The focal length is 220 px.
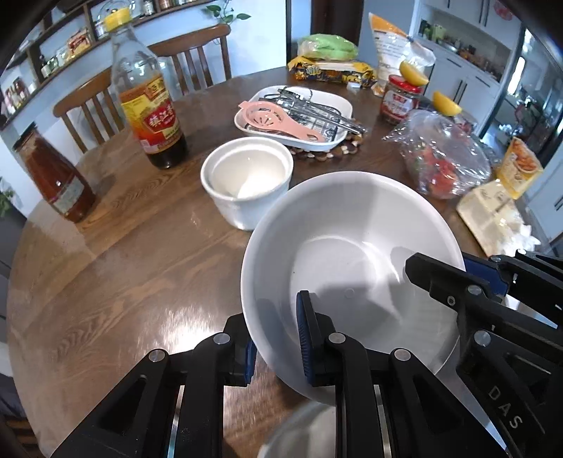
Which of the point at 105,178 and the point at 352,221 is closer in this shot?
the point at 352,221

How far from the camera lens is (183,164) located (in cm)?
27.8

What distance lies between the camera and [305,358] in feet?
0.254

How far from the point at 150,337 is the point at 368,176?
0.228 m

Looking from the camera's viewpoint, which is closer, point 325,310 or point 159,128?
point 325,310

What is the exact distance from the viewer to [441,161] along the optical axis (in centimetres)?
18.2

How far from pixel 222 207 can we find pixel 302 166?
0.134 metres

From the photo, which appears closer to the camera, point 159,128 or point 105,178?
point 159,128

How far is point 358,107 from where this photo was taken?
0.354 m

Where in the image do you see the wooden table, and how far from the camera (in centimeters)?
(105, 267), 20.6 centimeters

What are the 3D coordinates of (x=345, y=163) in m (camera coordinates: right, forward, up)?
(0.089, 0.272, 0.104)

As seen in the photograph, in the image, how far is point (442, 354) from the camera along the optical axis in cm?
7.3

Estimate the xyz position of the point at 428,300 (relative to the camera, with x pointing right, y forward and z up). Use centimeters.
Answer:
(8.7, 10.2, -3.5)

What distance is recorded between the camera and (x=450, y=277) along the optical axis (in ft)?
0.258

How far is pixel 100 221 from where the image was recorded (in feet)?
0.781

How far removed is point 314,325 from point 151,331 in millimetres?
175

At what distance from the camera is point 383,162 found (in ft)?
0.908

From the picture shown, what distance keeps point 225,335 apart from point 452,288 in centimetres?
10.3
